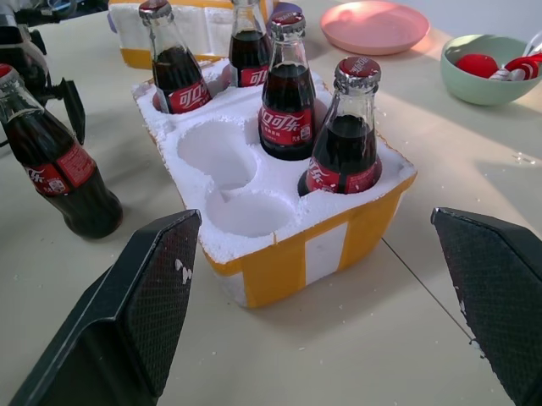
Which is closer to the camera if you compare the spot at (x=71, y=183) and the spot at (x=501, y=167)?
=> That would be the spot at (x=71, y=183).
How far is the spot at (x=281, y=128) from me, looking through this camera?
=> Somewhere near 30.2 centimeters.
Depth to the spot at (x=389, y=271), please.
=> About 31.5 centimeters from the camera.
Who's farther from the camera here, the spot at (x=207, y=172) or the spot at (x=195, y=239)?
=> I think the spot at (x=207, y=172).
